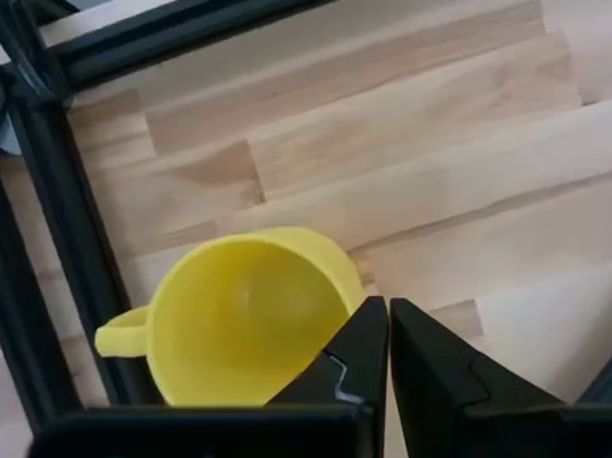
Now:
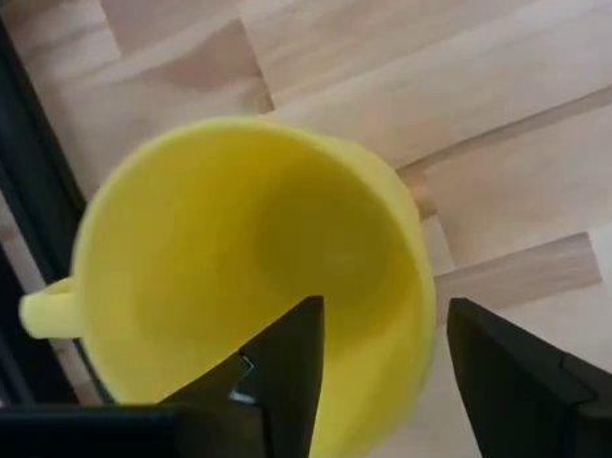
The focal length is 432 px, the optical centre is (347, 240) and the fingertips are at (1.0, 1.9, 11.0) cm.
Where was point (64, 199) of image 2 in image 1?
[100, 255]
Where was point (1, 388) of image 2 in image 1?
[28, 402]
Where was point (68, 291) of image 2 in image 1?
[131, 327]
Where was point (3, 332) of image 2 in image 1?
[35, 355]
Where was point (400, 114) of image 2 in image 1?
[353, 213]
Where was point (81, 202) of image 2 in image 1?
[111, 256]
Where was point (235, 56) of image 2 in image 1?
[240, 164]
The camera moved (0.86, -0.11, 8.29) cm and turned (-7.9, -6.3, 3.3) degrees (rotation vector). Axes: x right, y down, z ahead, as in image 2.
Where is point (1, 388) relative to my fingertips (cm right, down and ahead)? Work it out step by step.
Match in image 1: (28, 402)
Lens distortion: small
Without the rotation = (28, 402) rotated by (7.9, 6.3, -3.3) degrees = (114, 343)
Shift in x = 114 - 1 = 113 px
Pixels from centre = 114 - 347 = -233 px
Depth = (focal length * move right - pixels from centre * move ahead) / shift = (432 * 0.86 - (-233) * 8.29) / 113 = (371.52 - (-1931.57)) / 113 = 2303.09 / 113 = 20.4 cm
Right of the camera ~ -16.6 cm
Down from the camera ~ 7.1 cm
Offset = (right, down, depth) - fingertips = (-16.6, 7.1, 20.4) - (1.0, 1.9, 11.0) = (-17.6, 5.2, 9.4) cm
Would the fingertips close on that exact spot? no
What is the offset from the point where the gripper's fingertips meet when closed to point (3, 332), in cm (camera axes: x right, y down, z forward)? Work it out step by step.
Match in image 1: (35, 355)
Lens distortion: small
Without the rotation = (35, 355) rotated by (7.9, 6.3, -3.3) degrees = (114, 302)
Shift in x = 114 - 3 = 111 px
Pixels from centre = 114 - 347 = -233 px
Depth = (focal length * move right - pixels from centre * move ahead) / shift = (432 * 0.86 - (-233) * 8.29) / 111 = (371.52 - (-1931.57)) / 111 = 2303.09 / 111 = 20.7 cm
Right of the camera ~ -16.8 cm
Down from the camera ~ 4.5 cm
Offset = (right, down, depth) - fingertips = (-16.8, 4.5, 20.7) - (1.0, 1.9, 11.0) = (-17.8, 2.6, 9.7) cm
Would the fingertips close on that exact spot? no
